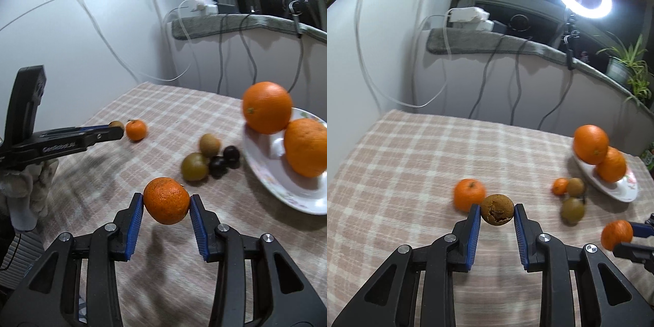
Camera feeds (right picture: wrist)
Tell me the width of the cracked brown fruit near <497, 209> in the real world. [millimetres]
about 25 mm
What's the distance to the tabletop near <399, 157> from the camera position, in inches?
about 7.8 in
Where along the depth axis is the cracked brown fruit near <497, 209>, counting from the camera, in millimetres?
about 111 mm
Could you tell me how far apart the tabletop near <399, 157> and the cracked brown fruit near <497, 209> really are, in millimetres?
about 176 mm
